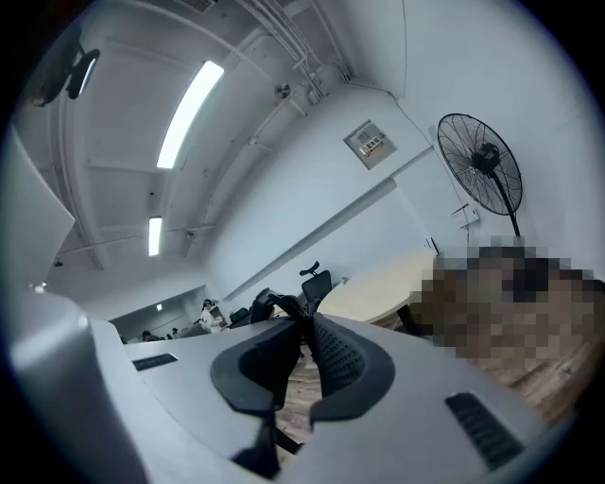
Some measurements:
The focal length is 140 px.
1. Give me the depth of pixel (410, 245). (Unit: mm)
1682 mm.
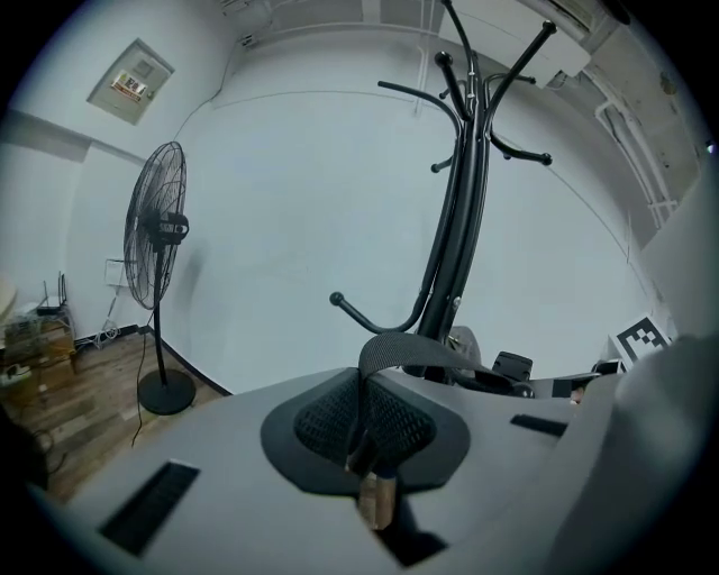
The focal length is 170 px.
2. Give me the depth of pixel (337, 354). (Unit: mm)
817 mm.
